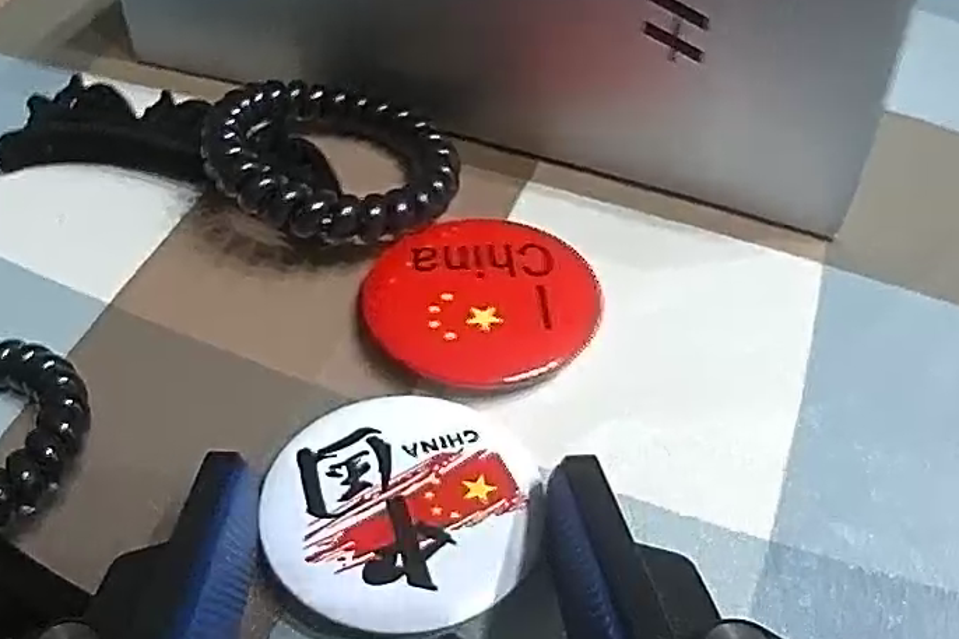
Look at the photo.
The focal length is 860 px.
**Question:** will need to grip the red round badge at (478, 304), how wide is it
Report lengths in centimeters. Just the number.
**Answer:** 4

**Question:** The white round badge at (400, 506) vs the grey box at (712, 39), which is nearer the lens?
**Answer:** white round badge

